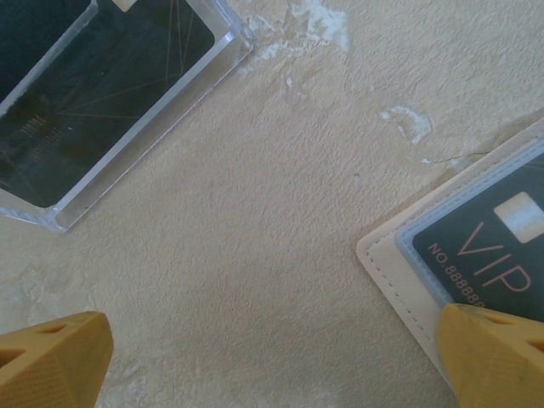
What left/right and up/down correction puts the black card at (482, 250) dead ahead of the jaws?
Right by 2.3 in; up by 0.8 in

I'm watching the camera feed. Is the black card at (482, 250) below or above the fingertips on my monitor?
Above

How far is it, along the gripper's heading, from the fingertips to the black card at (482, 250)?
0.3 in

